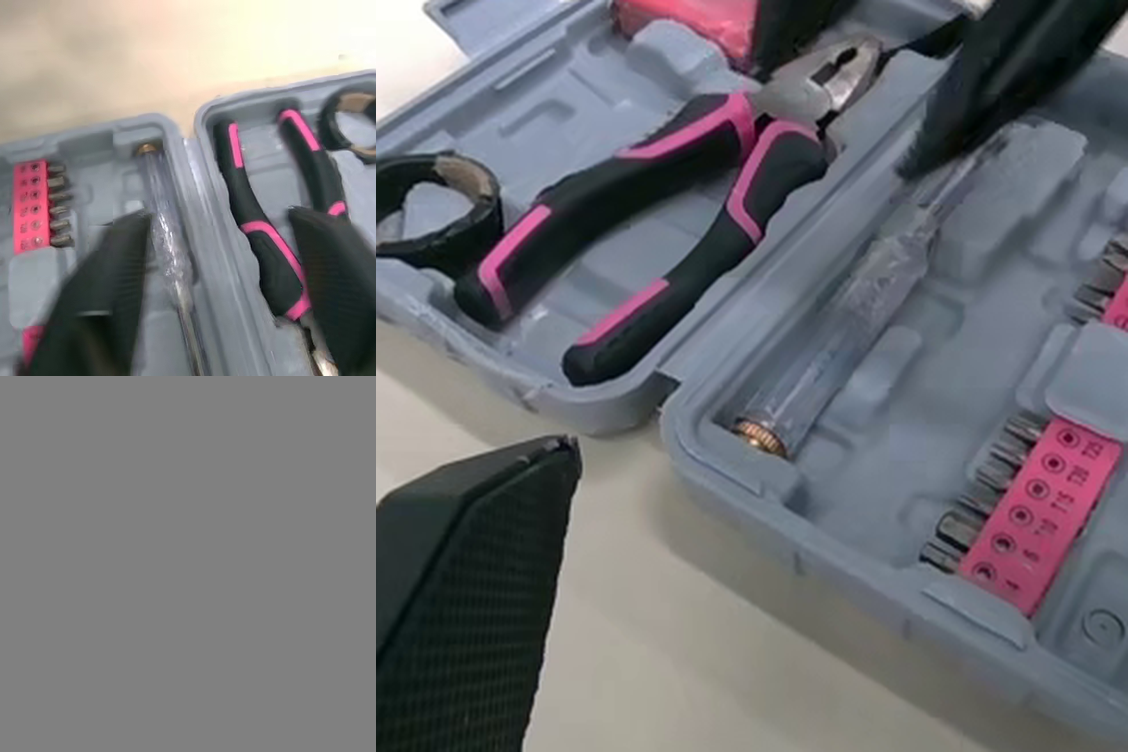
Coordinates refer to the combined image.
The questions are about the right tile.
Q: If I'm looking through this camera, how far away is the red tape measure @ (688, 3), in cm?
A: I'd say 30.5 cm.
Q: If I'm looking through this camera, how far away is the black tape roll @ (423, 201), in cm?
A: I'd say 25.7 cm.
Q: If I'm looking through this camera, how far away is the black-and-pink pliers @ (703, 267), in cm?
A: I'd say 22.8 cm.
